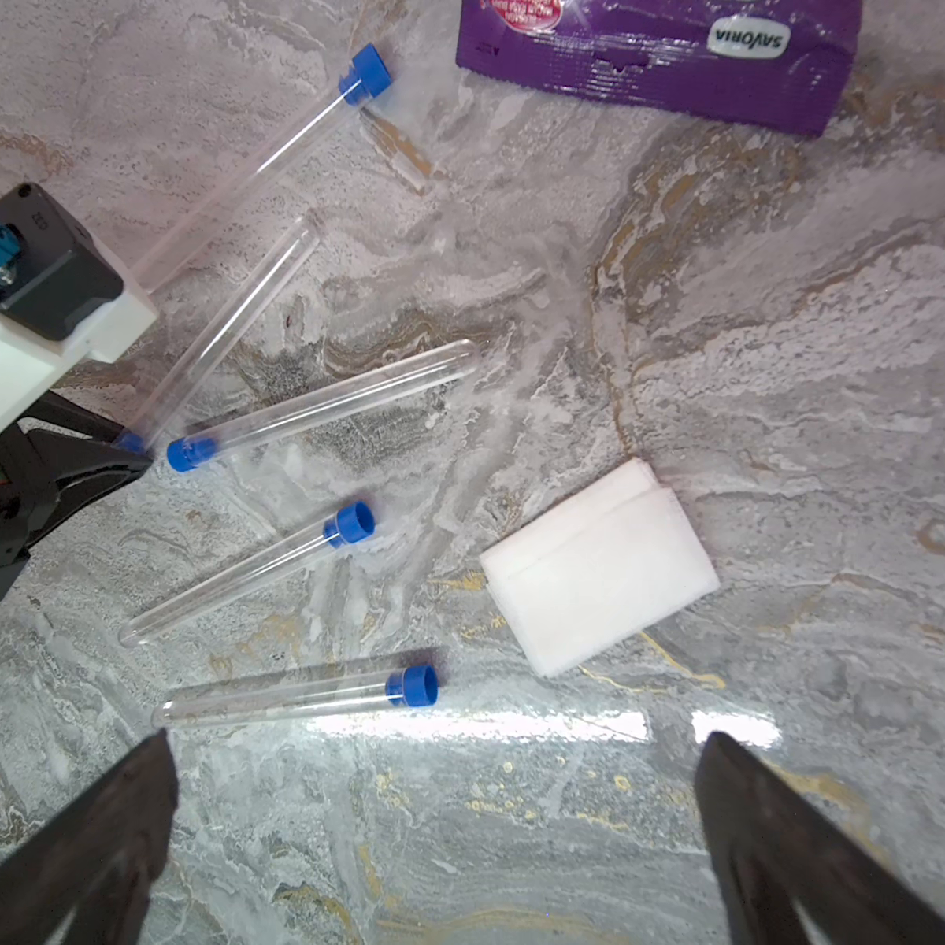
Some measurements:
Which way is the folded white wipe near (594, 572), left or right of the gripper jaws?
Right.

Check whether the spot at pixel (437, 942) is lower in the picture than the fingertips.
Yes.

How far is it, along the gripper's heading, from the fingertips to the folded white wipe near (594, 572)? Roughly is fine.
0.10 meters.

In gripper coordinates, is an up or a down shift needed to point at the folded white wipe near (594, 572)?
Down.

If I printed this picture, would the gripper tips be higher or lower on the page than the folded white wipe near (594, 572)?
Lower.

